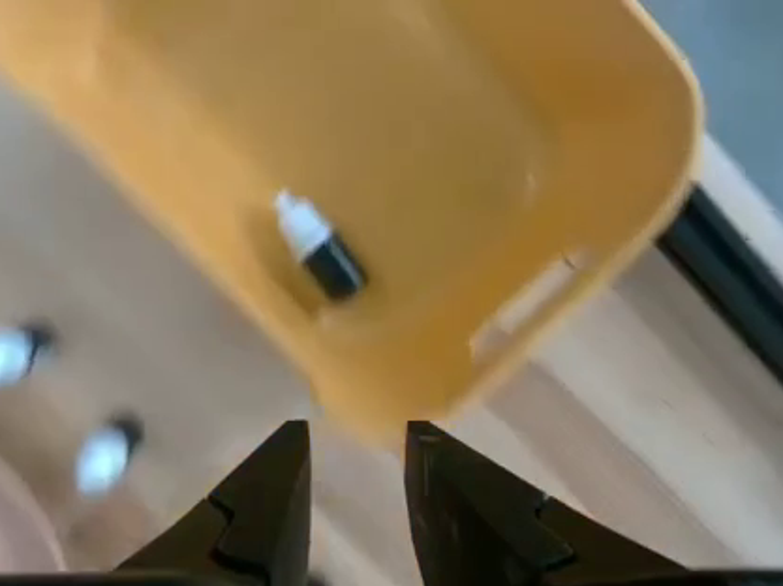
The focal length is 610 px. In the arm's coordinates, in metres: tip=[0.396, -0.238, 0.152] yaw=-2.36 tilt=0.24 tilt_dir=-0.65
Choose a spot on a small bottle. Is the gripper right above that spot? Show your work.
Small bottle: pixel (322, 252)
Spot straight below the gripper: (343, 346)
Error right in the image ~ -0.009 m
Error up in the image ~ 0.037 m
Image right, in the arm's axes = (cos(yaw), sin(yaw)) = (cos(-2.36), sin(-2.36)) = (-0.710, -0.704)
Image up, in the arm's axes = (-sin(yaw), cos(yaw)) = (0.704, -0.710)
Move = error right * image right + error up * image up = -0.009 * (-0.710, -0.704) + 0.037 * (0.704, -0.710) = (0.032, -0.020) m
New position = tip + move = (0.396, -0.238) + (0.032, -0.020) = (0.428, -0.258) m
Distance to move = sqrt(0.032**2 + (-0.020)**2) = 0.038 m
Lined up (within 0.02 m)? 0.038 >= 0.02, so no
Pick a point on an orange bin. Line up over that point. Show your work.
Orange bin: pixel (475, 124)
Spot straight below the gripper: (343, 346)
Error right in the image ~ 0.052 m
Error up in the image ~ 0.088 m
Image right, in the arm's axes = (cos(yaw), sin(yaw)) = (cos(-2.36), sin(-2.36)) = (-0.710, -0.704)
Image up, in the arm's axes = (-sin(yaw), cos(yaw)) = (0.704, -0.710)
Move = error right * image right + error up * image up = 0.052 * (-0.710, -0.704) + 0.088 * (0.704, -0.710) = (0.025, -0.099) m
New position = tip + move = (0.396, -0.238) + (0.025, -0.099) = (0.421, -0.337) m
Distance to move = sqrt(0.025**2 + (-0.099)**2) = 0.102 m
Lined up before moving (within 0.02 m)? 0.102 >= 0.02, so no
